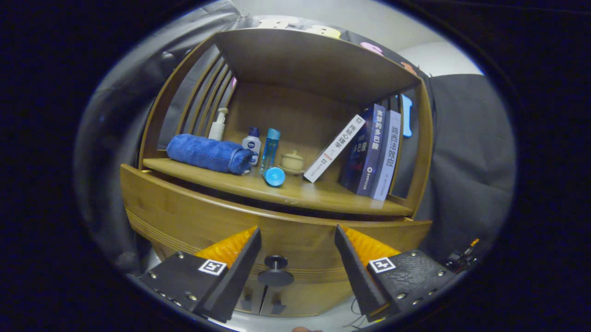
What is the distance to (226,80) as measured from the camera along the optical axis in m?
0.378

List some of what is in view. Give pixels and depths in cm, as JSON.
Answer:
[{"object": "drawer", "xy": [194, 216], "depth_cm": 13.5}]

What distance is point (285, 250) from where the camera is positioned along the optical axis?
0.488ft

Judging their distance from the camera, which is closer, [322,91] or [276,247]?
[276,247]

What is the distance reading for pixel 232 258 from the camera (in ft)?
0.273

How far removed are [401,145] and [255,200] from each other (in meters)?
0.375

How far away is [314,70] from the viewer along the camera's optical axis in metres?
0.358

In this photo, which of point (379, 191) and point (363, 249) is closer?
point (363, 249)

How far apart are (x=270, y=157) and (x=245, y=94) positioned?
33.0 centimetres

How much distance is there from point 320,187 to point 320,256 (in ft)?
0.652

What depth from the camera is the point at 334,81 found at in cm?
40.0

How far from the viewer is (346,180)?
428mm

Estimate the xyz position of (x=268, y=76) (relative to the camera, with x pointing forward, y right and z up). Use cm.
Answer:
(43.5, -11.4, 39.6)

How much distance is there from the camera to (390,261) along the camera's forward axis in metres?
0.066

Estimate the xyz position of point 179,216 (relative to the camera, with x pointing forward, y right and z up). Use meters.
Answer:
(0.132, -0.145, -0.061)

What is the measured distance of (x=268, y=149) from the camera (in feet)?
1.451

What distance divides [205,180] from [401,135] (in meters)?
0.440

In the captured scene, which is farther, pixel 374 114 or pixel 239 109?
pixel 239 109
